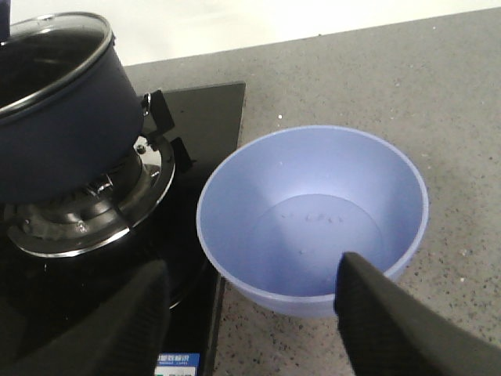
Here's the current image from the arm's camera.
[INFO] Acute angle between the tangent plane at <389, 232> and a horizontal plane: 67°
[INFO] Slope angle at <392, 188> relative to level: 76°
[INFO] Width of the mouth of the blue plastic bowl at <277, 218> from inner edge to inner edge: 14.5 cm
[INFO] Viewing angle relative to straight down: 45°
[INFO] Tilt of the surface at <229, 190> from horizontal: 75°
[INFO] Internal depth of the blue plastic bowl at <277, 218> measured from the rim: 6.6 cm
